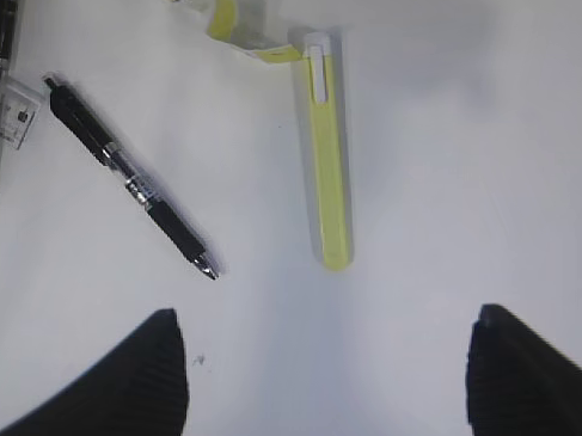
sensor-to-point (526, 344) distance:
0.097 meters
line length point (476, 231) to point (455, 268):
0.023 meters
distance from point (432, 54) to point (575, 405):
0.254 meters
